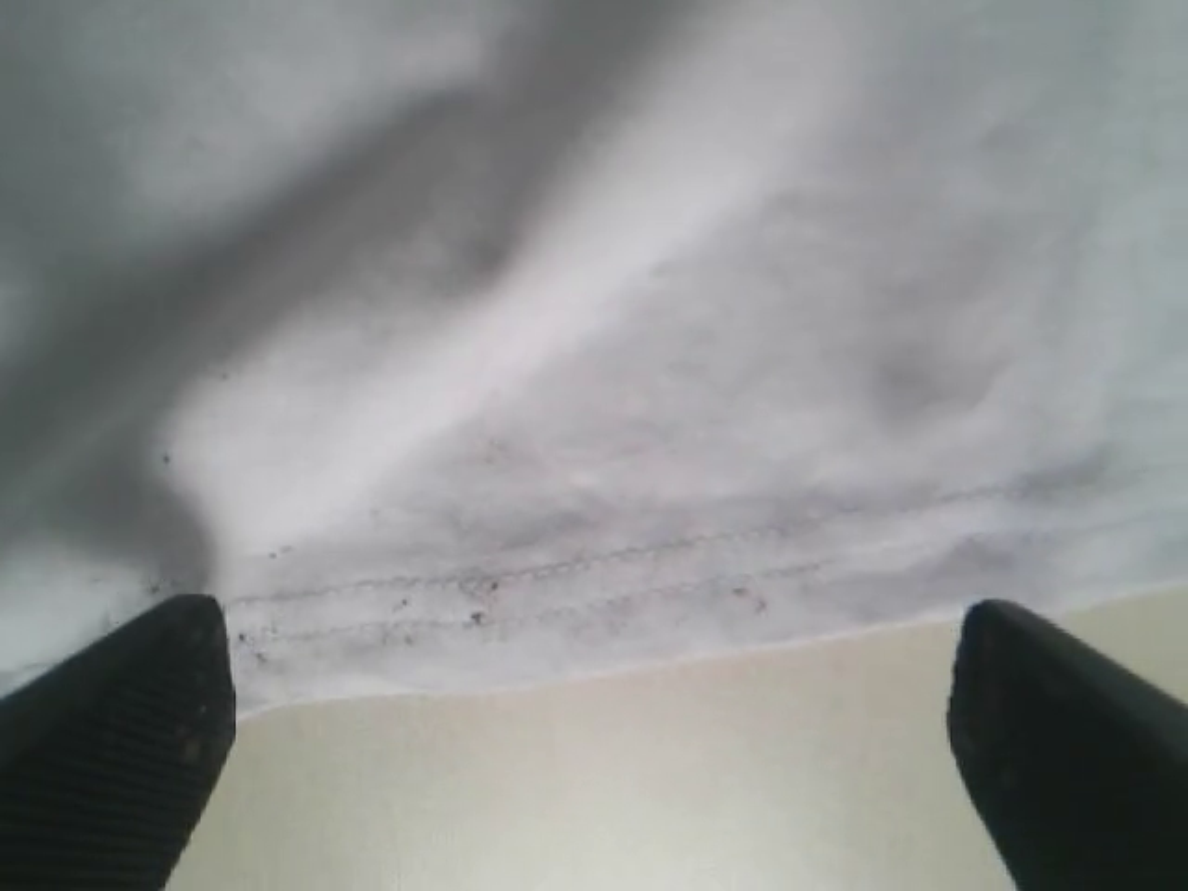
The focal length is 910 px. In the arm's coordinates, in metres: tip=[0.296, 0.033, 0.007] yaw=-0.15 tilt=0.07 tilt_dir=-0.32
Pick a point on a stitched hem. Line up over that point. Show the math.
Stitched hem: pixel (650, 559)
Where the gripper would land: (573, 543)
Offset right in the picture: about 0.013 m
Offset up in the picture: about -0.003 m
Picture right, in the arm's axes = (cos(yaw), sin(yaw)) = (cos(-0.15), sin(-0.15)) = (0.989, -0.149)
Picture up, in the arm's axes = (-sin(yaw), cos(yaw)) = (0.149, 0.989)
Move = offset right * picture right + offset up * picture up = 0.013 * (0.989, -0.149) + (-0.003) * (0.149, 0.989) = (0.012, -0.005) m
New position = tip + move = (0.296, 0.033) + (0.012, -0.005) = (0.308, 0.028) m
Length of the move = sqrt(0.012^2 + (-0.005)^2) = 0.013 m
Lined up before moving (within 0.02 m)? 0.013 < 0.02, so yes
